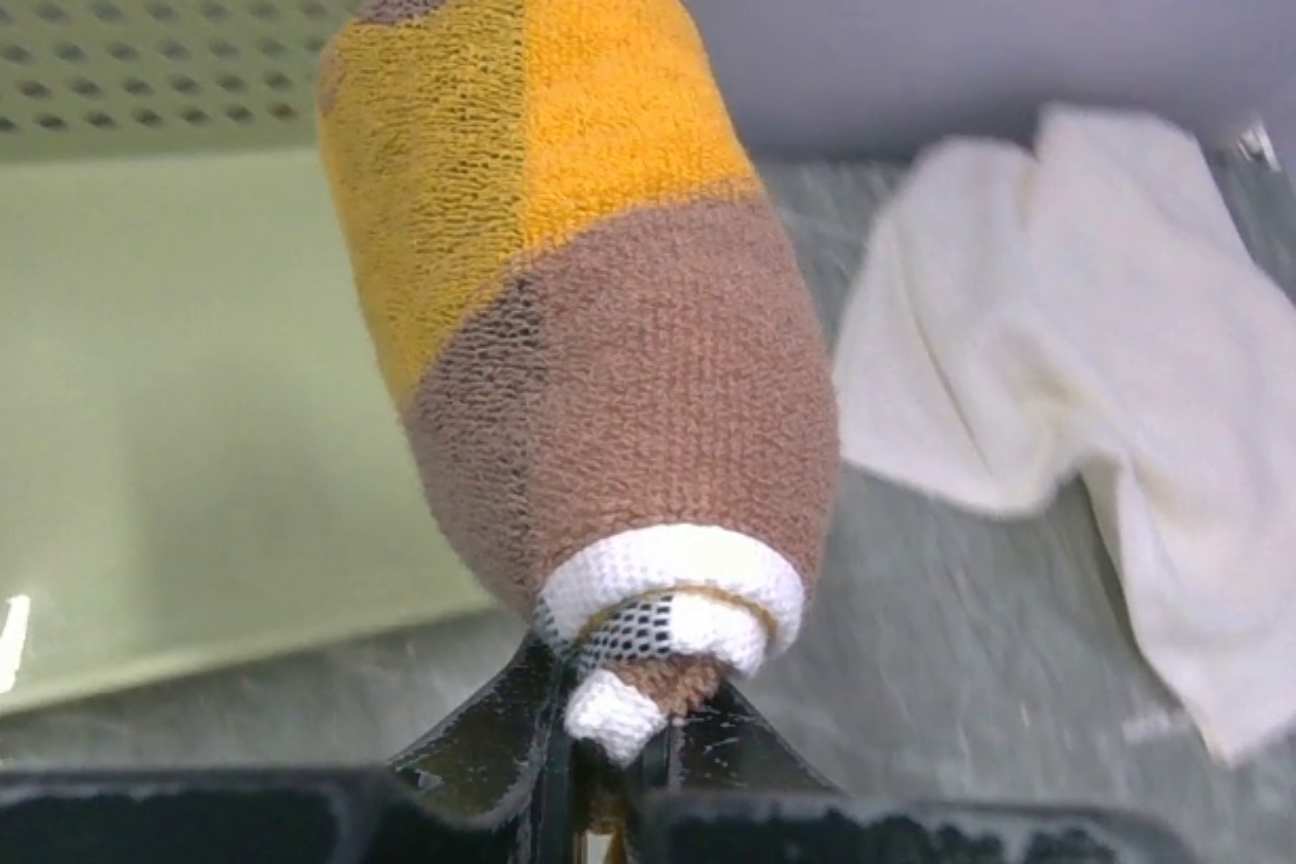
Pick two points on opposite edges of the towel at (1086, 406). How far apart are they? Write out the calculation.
True size ≈ 31.6 cm
Endpoints: (928, 150), (1286, 731)
Size in pixels = √((1286 - 928)² + (731 - 150)²) = 682 px
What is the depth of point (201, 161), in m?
0.348
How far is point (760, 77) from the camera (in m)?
0.404
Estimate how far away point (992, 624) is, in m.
0.391
